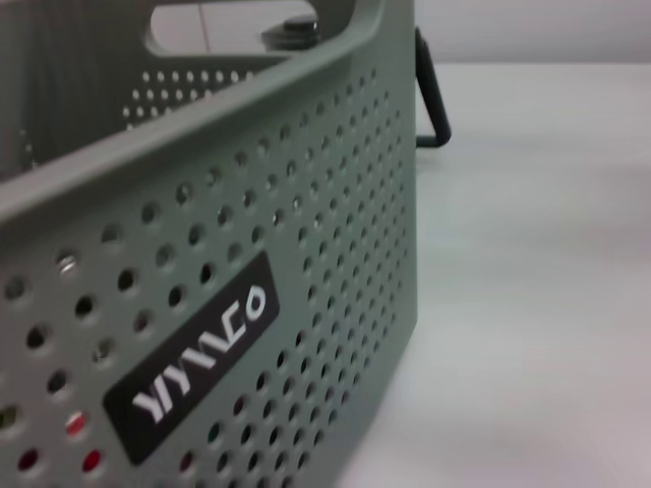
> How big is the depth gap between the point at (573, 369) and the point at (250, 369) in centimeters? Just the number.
11.4
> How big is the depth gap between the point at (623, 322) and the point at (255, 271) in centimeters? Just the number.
14.3
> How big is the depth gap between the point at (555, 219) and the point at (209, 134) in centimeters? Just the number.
26.7
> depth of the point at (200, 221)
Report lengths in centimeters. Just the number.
13.9
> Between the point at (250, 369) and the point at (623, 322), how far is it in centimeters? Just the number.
21.5
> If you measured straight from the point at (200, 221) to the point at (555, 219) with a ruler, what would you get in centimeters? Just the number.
31.8
